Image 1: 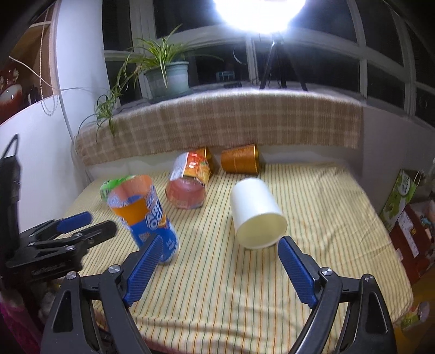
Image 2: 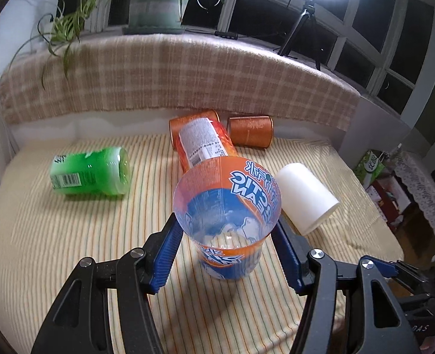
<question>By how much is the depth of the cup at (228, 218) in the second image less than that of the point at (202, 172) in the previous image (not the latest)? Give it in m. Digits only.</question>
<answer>0.175</answer>
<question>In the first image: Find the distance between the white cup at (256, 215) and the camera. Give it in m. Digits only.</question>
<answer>0.201</answer>
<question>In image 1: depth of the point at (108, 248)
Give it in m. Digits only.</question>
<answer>0.262</answer>
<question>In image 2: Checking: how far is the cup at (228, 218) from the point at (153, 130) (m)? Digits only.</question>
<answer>0.269</answer>
